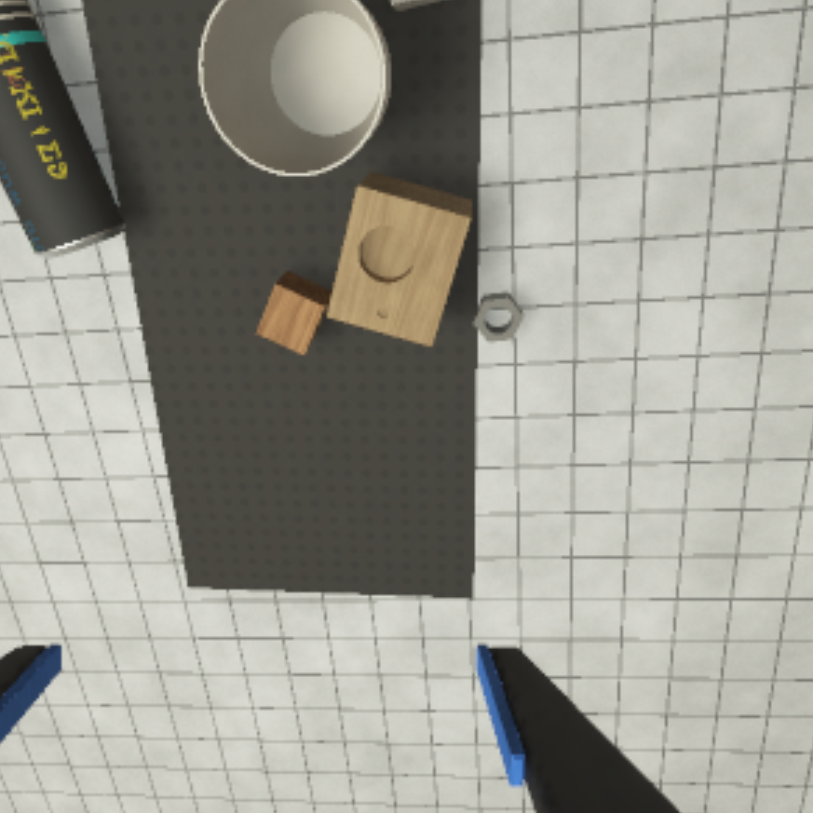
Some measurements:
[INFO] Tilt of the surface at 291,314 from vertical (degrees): 90
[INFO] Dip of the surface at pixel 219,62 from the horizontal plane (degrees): 87
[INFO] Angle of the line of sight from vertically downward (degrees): 24
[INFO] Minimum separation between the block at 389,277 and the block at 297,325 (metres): 0.006
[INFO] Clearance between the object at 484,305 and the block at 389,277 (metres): 0.021
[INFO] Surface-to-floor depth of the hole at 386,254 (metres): 0.011
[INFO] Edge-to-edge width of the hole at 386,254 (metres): 0.030
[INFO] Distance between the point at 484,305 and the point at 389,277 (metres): 0.066
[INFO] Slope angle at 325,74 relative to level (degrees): 0
